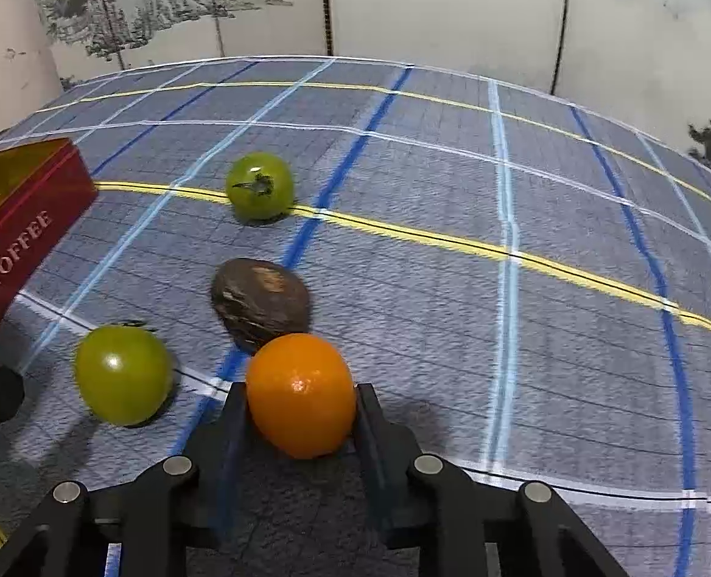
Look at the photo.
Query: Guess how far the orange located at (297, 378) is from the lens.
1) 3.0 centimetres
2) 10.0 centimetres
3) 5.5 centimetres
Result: 2
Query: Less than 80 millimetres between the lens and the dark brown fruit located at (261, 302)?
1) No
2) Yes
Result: 1
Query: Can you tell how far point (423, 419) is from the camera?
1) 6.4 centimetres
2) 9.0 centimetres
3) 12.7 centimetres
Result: 3
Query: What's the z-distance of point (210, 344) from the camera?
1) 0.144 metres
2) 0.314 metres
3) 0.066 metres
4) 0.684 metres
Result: 1
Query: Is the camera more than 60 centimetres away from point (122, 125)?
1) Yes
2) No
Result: 2
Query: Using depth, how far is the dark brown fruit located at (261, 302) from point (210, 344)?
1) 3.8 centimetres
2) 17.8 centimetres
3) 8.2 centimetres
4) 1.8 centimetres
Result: 1
